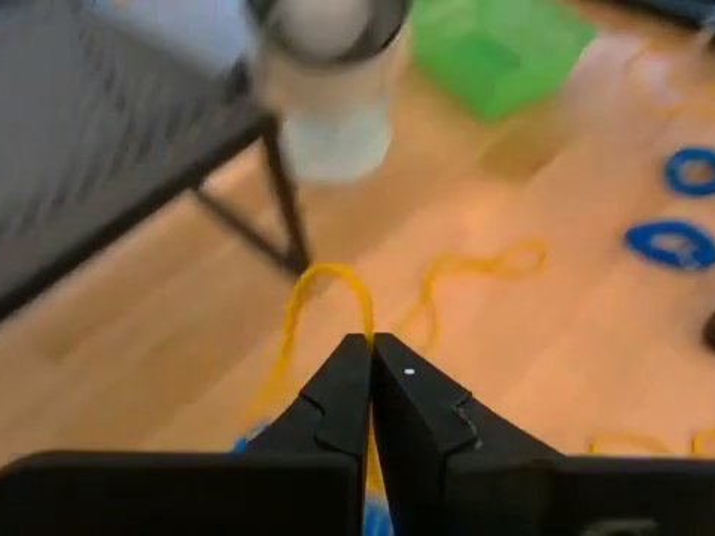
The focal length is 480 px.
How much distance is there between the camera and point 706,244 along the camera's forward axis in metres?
0.365

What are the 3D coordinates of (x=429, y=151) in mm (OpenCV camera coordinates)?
(63, -104, 437)

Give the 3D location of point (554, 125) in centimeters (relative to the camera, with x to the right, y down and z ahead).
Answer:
(17.7, -12.9, 45.0)

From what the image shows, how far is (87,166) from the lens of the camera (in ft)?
0.714

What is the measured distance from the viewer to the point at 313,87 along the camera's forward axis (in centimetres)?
31.6

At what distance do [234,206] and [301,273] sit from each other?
9.8 cm

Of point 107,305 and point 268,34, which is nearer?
point 268,34

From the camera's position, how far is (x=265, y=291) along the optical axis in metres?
0.359

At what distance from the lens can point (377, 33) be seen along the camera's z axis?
1.037ft

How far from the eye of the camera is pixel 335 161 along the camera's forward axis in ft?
1.377

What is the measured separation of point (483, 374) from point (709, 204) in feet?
0.774

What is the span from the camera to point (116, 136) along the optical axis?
0.229 meters

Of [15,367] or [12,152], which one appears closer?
[12,152]

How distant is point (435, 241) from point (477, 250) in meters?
0.032

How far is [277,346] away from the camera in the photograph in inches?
13.08

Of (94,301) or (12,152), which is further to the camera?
(94,301)

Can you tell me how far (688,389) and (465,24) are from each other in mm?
409
